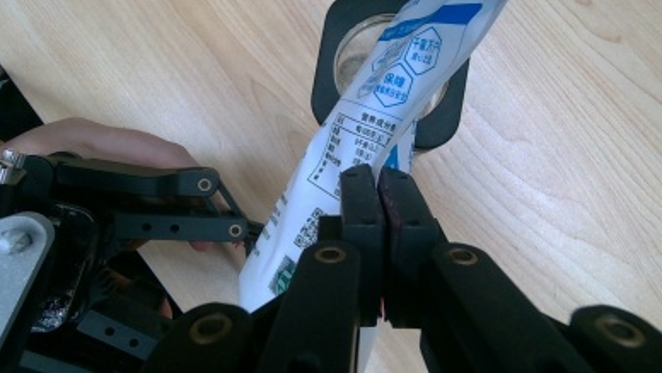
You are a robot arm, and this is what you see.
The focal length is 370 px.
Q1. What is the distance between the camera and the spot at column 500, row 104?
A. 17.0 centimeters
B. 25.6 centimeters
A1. B

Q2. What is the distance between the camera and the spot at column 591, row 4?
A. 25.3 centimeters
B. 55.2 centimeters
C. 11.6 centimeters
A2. A

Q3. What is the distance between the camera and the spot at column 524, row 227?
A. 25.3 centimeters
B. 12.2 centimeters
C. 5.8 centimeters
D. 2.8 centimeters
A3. A

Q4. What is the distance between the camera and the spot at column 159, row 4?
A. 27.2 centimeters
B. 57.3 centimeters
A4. A

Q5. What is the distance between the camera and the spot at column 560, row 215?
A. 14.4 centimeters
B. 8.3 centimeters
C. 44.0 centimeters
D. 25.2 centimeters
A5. D

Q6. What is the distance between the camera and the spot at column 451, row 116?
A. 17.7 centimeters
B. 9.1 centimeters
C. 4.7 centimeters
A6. A

